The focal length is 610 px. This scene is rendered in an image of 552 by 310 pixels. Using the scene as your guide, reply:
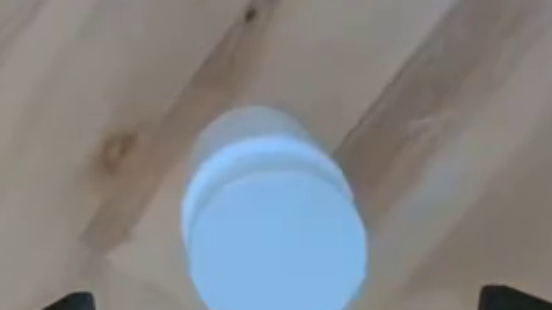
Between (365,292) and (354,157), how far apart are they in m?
0.045

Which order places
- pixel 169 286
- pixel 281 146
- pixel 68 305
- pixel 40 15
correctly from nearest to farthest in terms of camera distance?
pixel 68 305
pixel 281 146
pixel 40 15
pixel 169 286

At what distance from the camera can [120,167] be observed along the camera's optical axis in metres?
0.177

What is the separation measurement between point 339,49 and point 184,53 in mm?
44

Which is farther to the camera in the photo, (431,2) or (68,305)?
(431,2)

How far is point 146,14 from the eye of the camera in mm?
169

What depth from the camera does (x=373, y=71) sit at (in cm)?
18.0

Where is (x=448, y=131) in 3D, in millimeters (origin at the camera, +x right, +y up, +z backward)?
(51, 7, -186)

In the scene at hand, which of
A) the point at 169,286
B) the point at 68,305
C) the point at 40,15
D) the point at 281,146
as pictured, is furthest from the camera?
the point at 169,286

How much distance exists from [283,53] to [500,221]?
0.087m

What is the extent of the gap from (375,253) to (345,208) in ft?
0.269

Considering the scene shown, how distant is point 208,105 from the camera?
17.7cm

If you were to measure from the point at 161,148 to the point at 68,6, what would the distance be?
47mm

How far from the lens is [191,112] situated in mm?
177

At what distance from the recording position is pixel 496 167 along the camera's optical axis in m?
0.191

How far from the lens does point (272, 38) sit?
0.572 feet

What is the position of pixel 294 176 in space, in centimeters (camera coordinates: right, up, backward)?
(0.3, -0.4, -11.4)

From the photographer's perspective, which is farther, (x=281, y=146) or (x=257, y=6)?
(x=257, y=6)

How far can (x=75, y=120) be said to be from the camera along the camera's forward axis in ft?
0.567

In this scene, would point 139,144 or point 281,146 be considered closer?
point 281,146

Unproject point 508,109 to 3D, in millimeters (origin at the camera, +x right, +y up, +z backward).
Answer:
(68, 13, -187)

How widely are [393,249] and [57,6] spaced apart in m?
0.123

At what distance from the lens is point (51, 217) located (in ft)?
0.585
